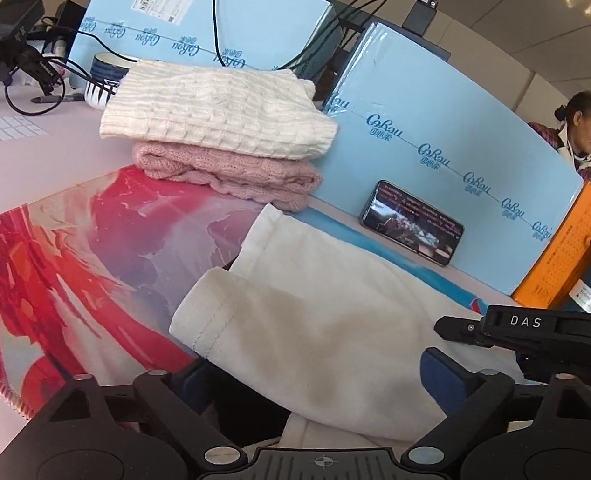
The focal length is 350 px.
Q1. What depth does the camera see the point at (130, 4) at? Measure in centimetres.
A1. I'd estimate 45.9 cm.

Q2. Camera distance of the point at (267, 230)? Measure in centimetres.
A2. 28.0 cm from the camera.

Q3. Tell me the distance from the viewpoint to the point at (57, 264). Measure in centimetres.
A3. The point at (57, 264) sits about 15.9 cm away.

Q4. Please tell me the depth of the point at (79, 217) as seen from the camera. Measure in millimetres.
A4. Maybe 206 mm.

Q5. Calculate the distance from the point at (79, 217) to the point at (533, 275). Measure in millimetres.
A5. Close to 672 mm.

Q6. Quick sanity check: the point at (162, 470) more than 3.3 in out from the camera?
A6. No

